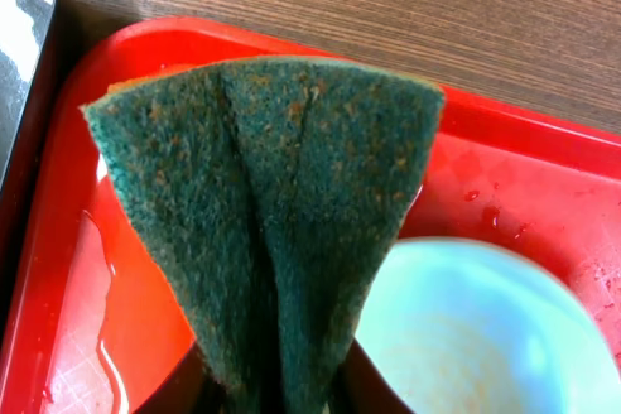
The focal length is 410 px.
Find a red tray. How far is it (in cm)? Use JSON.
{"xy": [548, 187], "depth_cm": 18.6}
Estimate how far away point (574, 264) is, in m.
0.190
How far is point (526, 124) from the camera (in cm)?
17.4
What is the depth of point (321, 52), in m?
0.171
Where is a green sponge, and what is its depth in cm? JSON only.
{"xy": [265, 149], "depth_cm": 7.5}
